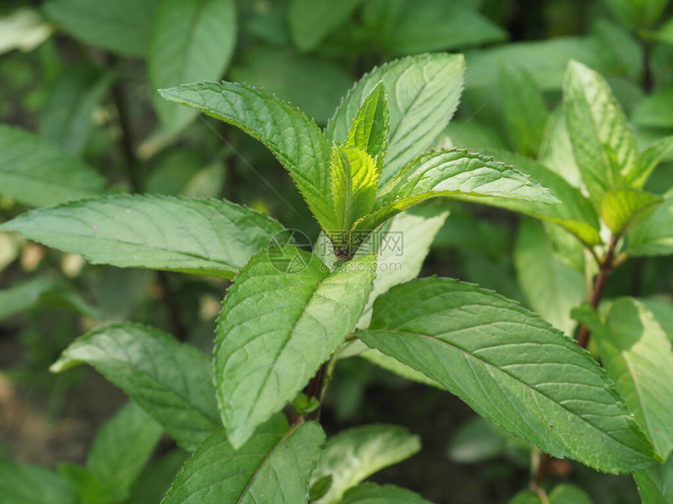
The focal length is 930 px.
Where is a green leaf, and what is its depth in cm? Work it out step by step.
Location: (509, 369)
Edges: (384, 294), (652, 456)
Apparent size = √((652 − 384)² + (456 − 294)²) = 313 px
Physical size ≈ 5.6 cm
Depth = focal length × physical size / apparent size = 930 × 5.6 / 313 = 16.6 cm
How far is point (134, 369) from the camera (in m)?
0.200
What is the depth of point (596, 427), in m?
0.165
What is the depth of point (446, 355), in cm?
16.8
